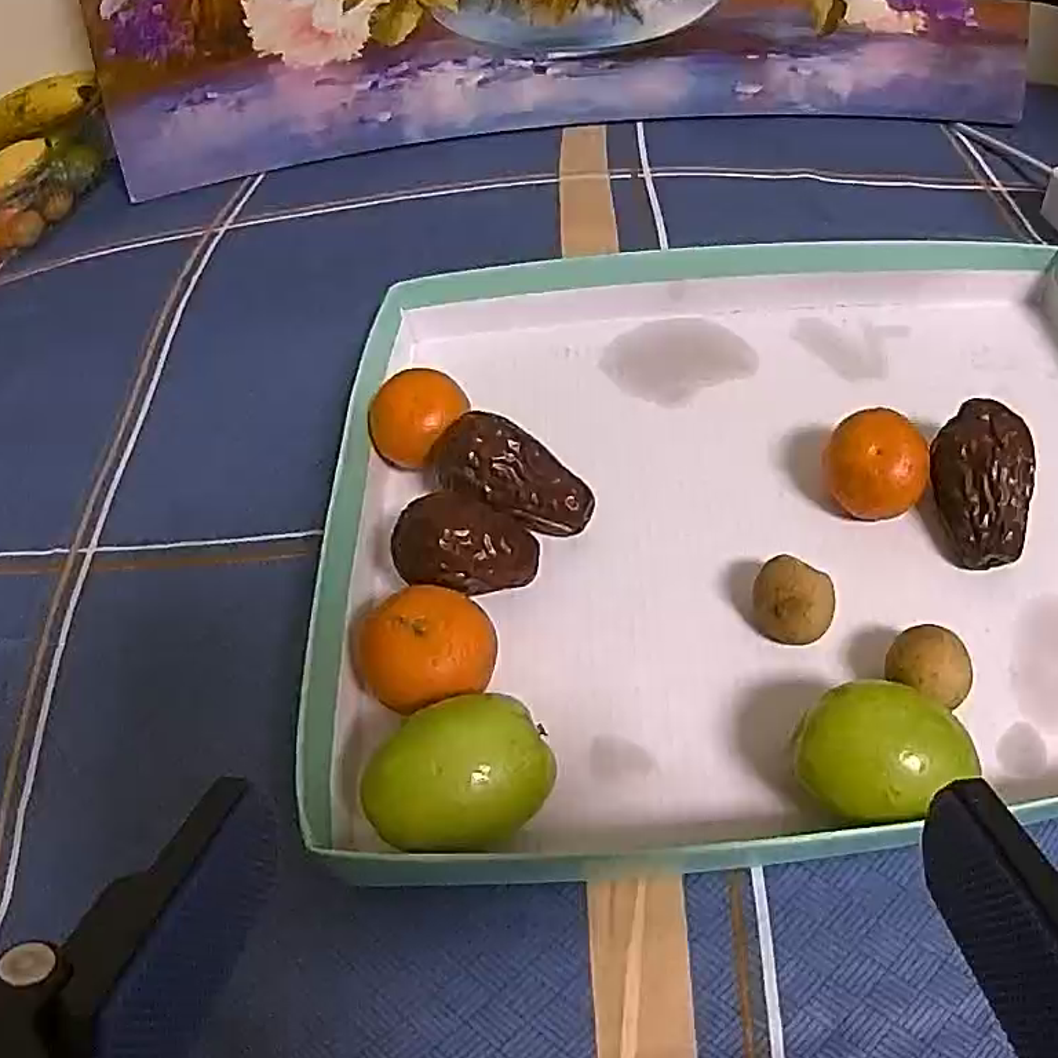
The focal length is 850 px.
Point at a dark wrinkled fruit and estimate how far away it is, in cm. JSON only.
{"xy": [480, 456], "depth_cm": 26.7}
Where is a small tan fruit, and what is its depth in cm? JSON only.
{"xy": [794, 598], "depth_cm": 23.8}
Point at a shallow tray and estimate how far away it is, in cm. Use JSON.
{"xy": [686, 380], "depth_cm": 31.7}
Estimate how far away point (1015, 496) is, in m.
0.246
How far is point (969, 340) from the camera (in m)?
0.320
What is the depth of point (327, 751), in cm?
22.0
